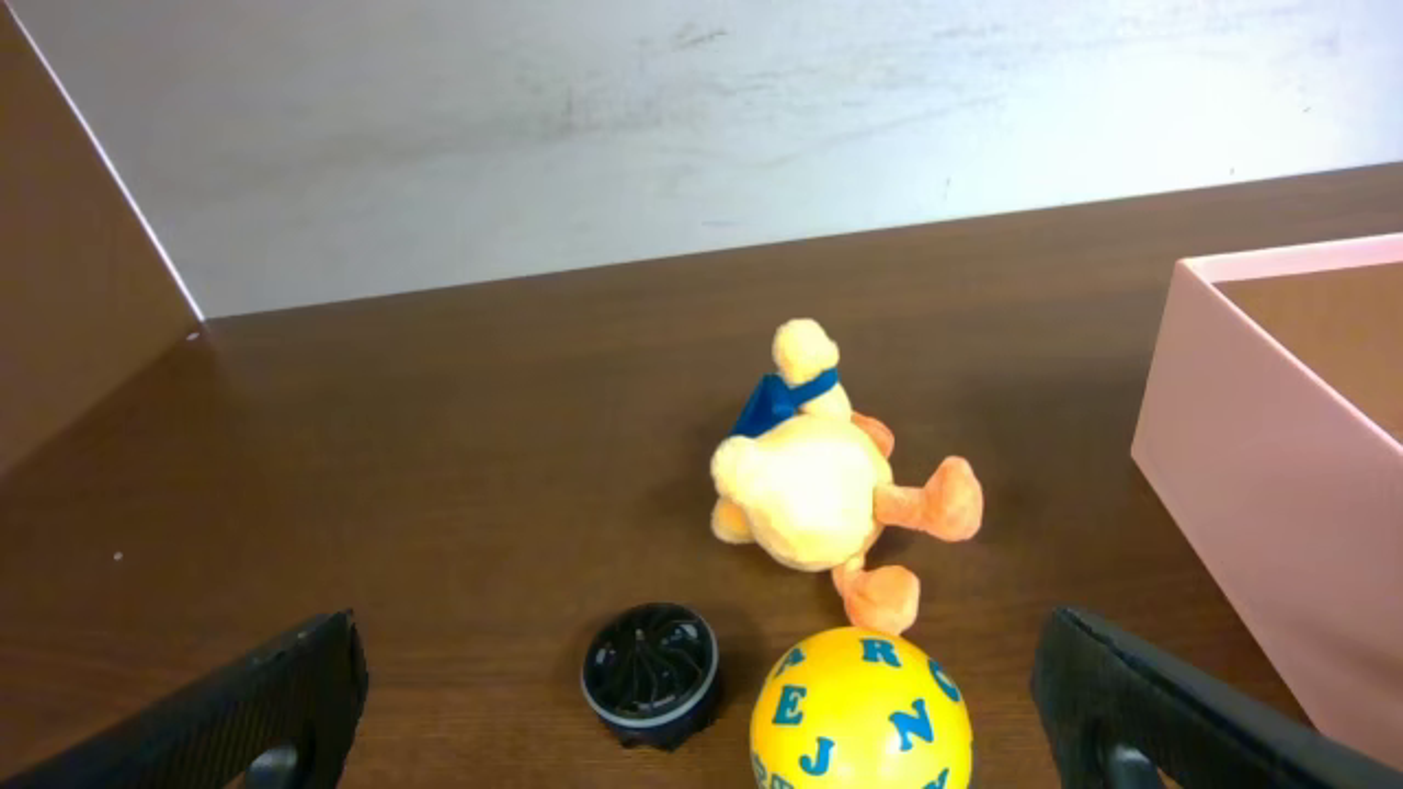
Someone meant to say 'the right one' of the small black round cap located at (649, 678) and the yellow lettered ball, as the camera sees them, but said 'the left one' by mistake. Which did they intend, the yellow lettered ball or the small black round cap located at (649, 678)?
A) the yellow lettered ball
B) the small black round cap
Answer: A
Which way would a fan aimed from the yellow lettered ball at the small black round cap located at (649, 678) push the air, right or left as seen by the camera?
A) left
B) right
Answer: A
